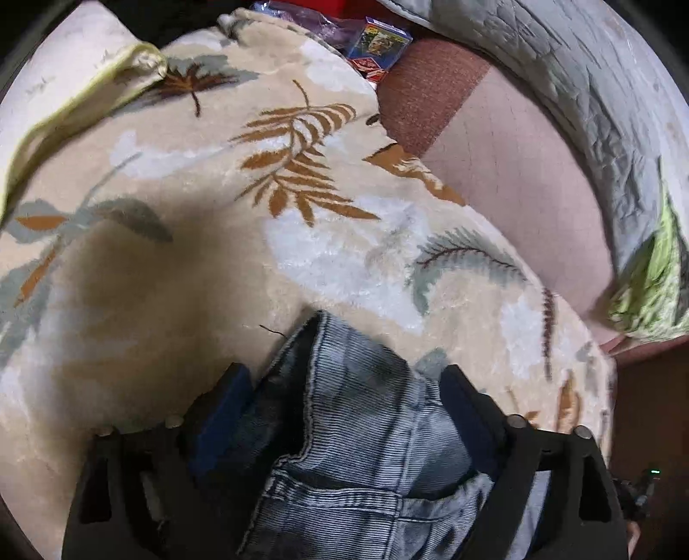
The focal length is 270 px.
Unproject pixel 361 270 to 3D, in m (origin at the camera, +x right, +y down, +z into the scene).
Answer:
(0.011, -0.015, 0.158)

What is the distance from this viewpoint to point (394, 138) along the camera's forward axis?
0.949 ft

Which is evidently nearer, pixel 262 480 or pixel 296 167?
pixel 262 480

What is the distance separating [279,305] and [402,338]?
74mm

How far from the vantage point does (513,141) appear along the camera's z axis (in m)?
0.241

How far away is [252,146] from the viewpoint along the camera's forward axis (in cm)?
13.2

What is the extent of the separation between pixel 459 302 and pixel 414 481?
13.2 cm

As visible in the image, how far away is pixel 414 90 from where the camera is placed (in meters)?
0.245

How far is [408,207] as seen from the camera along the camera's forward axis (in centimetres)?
20.5

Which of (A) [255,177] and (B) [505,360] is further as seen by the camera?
(B) [505,360]

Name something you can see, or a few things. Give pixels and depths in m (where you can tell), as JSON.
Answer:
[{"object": "small printed box", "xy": [379, 48]}, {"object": "leaf-print blanket", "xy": [207, 267], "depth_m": 0.106}]

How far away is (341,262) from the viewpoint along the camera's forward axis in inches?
6.04

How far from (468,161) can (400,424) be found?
314 mm

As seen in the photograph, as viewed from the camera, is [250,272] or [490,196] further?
[490,196]

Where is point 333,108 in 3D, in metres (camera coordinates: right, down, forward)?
(-0.009, -0.165, 0.191)

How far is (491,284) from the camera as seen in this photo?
0.223 m

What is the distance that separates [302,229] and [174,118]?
13.3 cm

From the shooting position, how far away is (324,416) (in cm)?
10.4
